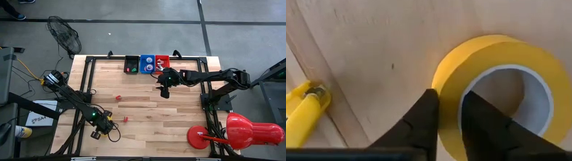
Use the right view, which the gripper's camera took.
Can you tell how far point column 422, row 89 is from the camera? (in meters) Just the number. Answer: 0.124
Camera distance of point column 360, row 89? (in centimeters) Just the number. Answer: 11.9
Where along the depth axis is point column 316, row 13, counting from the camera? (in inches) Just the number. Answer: 4.1
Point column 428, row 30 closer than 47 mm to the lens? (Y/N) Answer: N.
